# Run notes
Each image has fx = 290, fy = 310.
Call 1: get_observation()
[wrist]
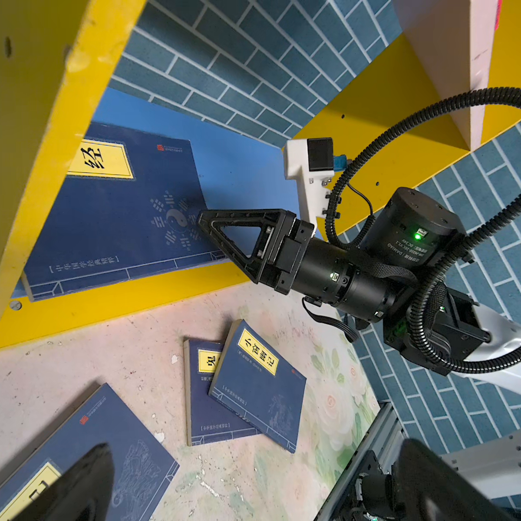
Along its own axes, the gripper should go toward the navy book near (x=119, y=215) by 11.0 centimetres left and 2.6 centimetres up.
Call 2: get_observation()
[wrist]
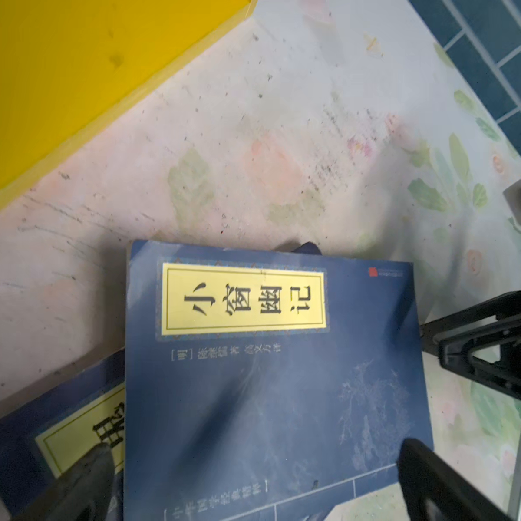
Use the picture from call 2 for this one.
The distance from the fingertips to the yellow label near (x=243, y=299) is 6.5 centimetres.
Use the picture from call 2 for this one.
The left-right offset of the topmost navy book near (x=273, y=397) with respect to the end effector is 1.1 centimetres right.
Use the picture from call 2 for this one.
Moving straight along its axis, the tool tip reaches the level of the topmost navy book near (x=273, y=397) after 4.4 centimetres.
